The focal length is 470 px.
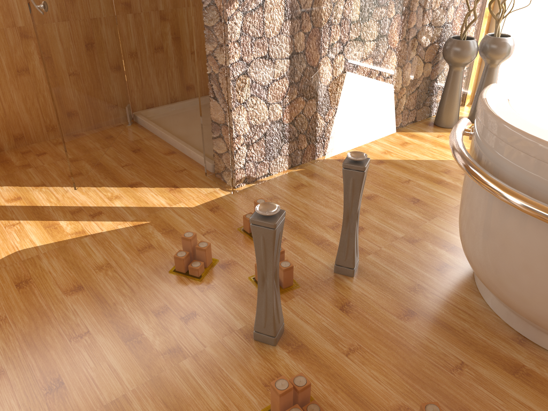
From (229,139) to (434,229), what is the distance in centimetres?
99

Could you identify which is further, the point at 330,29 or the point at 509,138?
the point at 330,29

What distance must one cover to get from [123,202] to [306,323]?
114 centimetres

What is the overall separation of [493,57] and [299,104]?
1355 mm

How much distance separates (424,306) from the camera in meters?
1.64

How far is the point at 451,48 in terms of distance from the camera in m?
2.78

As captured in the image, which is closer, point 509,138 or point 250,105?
point 509,138

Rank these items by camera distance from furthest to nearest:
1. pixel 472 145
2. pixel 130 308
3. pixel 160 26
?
pixel 160 26 → pixel 130 308 → pixel 472 145

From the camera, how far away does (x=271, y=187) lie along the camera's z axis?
2373 mm

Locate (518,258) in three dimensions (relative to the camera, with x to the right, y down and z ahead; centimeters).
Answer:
(66, 14, 129)

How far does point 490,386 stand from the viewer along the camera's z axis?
1.36 meters

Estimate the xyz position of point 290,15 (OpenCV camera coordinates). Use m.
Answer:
(0.07, -0.84, 2.10)

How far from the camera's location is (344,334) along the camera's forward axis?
60.2 inches

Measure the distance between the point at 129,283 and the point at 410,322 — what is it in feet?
3.30

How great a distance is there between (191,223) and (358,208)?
0.79m

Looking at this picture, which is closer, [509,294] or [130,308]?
[509,294]

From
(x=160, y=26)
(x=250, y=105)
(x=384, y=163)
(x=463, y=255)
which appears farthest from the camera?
(x=160, y=26)

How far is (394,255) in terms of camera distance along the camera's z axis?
1.89 meters

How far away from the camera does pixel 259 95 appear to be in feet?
7.12

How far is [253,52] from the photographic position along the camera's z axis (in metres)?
2.06

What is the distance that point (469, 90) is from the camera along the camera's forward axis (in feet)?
11.0

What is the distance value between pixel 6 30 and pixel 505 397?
280 centimetres

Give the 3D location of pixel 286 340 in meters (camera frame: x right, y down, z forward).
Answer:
(0.04, 0.43, 1.51)
